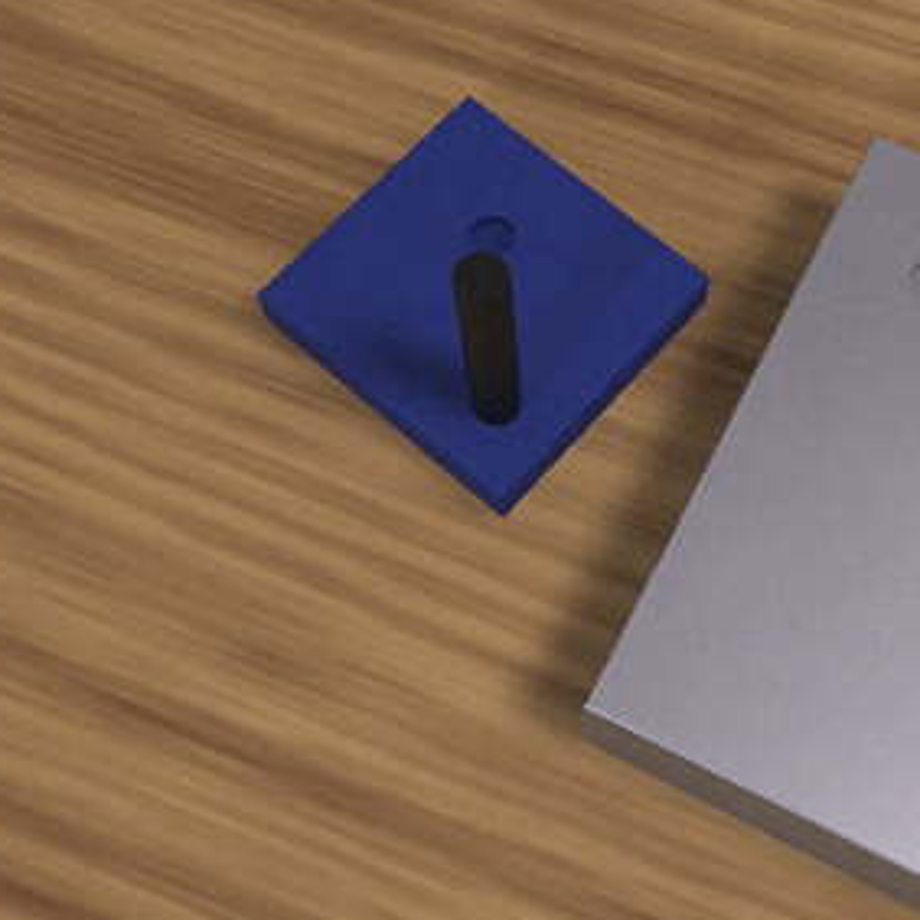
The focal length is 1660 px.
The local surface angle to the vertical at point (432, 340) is 90 deg.
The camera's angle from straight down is 21 deg.
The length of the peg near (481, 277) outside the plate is 0.056 metres.
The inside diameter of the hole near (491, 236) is 0.010 metres.
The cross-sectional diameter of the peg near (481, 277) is 0.010 metres.
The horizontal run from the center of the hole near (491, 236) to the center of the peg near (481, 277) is 0.039 metres.
